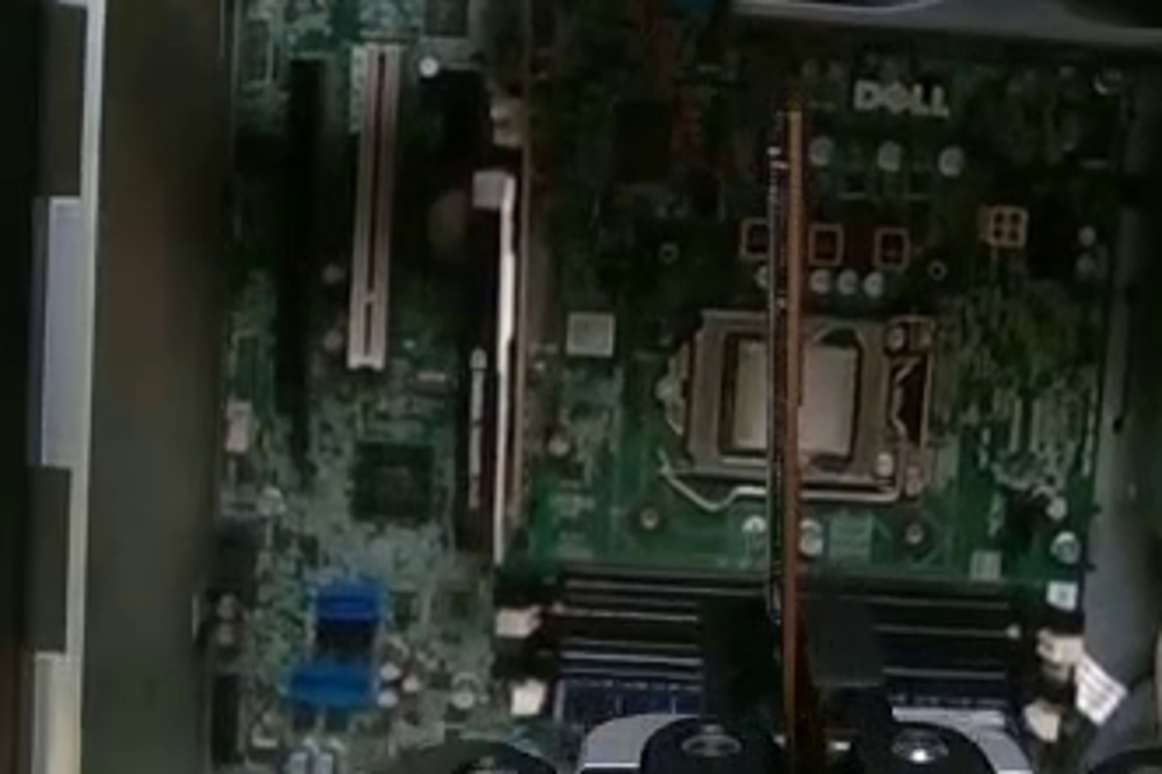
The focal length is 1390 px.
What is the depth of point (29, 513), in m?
0.23
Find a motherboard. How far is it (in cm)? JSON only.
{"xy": [509, 113], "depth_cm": 31.6}
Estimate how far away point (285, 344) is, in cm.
37.4
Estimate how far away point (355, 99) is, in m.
0.37
